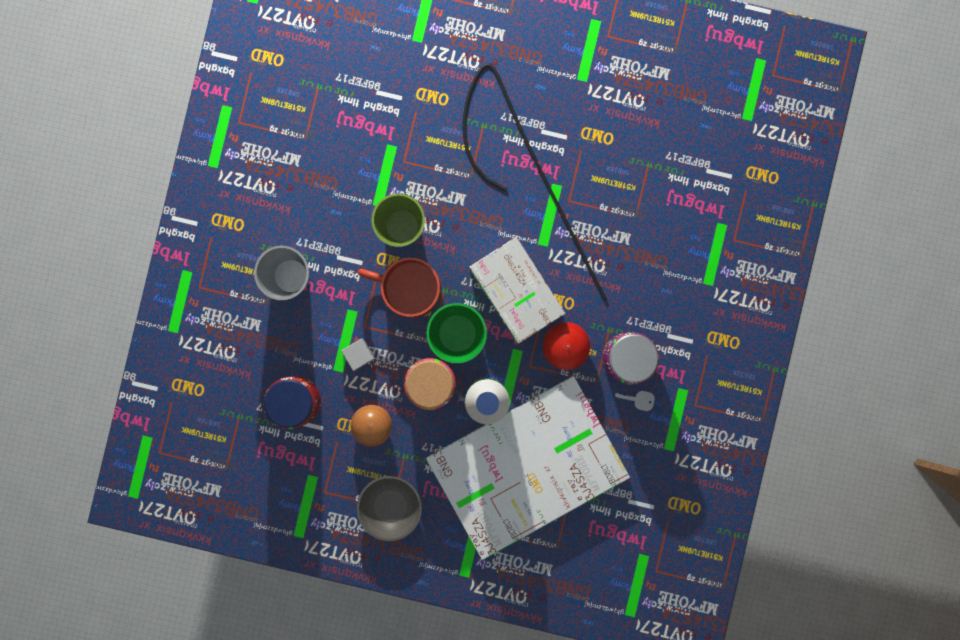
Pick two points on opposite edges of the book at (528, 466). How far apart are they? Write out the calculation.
Physical size ≈ 23.1 cm
Edge pixels: (454, 509), (601, 426)
Size in pixels = √((601 − 454)² + (509 − 426)²) = 169 px
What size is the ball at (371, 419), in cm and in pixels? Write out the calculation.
Physical size ≈ 5.4 cm
Edge pixels: (371, 405), (371, 445)
Size in pixels = 445 − 405 = 40 px
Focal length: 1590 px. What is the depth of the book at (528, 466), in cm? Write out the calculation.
Depth = focal length × physical size / size in pixels = 1590 × 23.1 / 169 = 217.3 cm
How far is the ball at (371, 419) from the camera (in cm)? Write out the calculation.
Depth = focal length × physical size / size in pixels = 1590 × 5.4 / 40 = 214.7 cm
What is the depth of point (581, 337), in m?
2.149
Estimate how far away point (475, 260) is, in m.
2.203
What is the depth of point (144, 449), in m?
2.199
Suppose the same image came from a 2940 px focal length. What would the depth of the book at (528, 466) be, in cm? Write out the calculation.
Depth = focal length × physical size / size in pixels = 2940 × 23.1 / 169 = 401.9 cm
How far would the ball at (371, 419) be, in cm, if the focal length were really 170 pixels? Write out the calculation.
Depth = focal length × physical size / size in pixels = 170 × 5.4 / 40 = 23.0 cm
